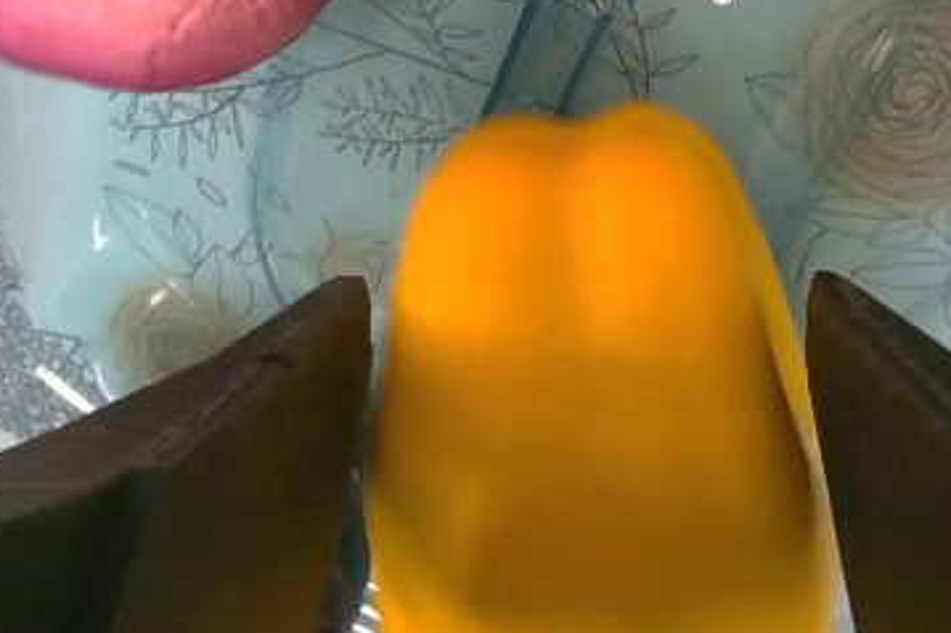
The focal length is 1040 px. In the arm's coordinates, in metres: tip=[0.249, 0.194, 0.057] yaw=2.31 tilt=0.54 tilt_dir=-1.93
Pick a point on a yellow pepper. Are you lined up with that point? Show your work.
Yellow pepper: pixel (600, 525)
Going straight down, the gripper lands at: (587, 301)
Offset right in the picture ≈ 0.009 m
Offset up in the picture ≈ -0.017 m
Picture right, in the arm's axes = (cos(yaw), sin(yaw)) = (cos(2.31), sin(2.31)) = (-0.674, 0.739)
Picture up, in the arm's axes = (-sin(yaw), cos(yaw)) = (-0.739, -0.674)
Move = offset right × picture right + offset up × picture up = 0.009 × (-0.674, 0.739) + (-0.017) × (-0.739, -0.674) = (0.006, 0.018) m
Goal = tip + move = (0.249, 0.194) + (0.006, 0.018) = (0.255, 0.212) m
Distance to move = √(0.006² + 0.018²) = 0.019 m
Lined up (within 0.02 m)? 0.019 < 0.02, so yes
